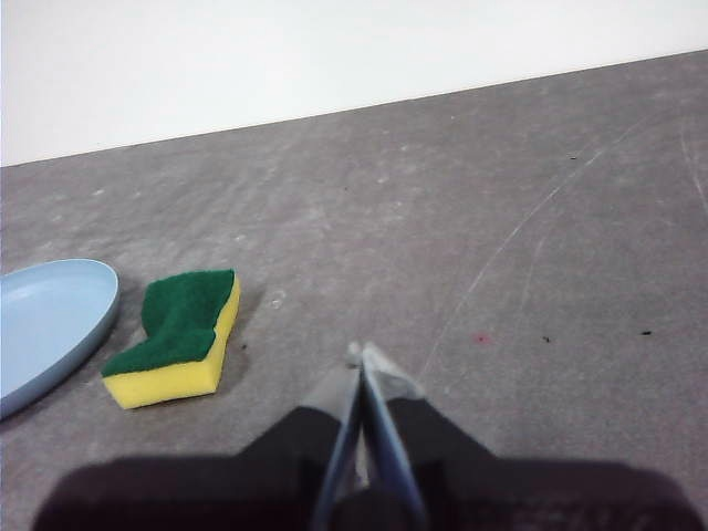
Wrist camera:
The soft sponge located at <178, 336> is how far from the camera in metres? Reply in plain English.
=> Relative to the camera, the soft sponge located at <178, 336> sits at a depth of 0.312m.
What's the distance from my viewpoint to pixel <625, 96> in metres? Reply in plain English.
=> In camera coordinates, pixel <625, 96> has a depth of 0.583m.
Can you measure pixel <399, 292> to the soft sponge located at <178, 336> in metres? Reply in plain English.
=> Going straight from pixel <399, 292> to the soft sponge located at <178, 336> covers 0.152m.
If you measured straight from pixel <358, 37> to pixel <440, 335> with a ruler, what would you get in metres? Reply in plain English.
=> From pixel <358, 37> to pixel <440, 335> it is 0.553m.
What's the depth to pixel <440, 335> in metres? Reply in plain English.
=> The z-distance from the camera to pixel <440, 335> is 0.315m.
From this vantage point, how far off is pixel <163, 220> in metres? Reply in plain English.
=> Seen from the camera, pixel <163, 220> lies at a depth of 0.560m.
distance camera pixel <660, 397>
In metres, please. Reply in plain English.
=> In camera coordinates, pixel <660, 397> has a depth of 0.247m.
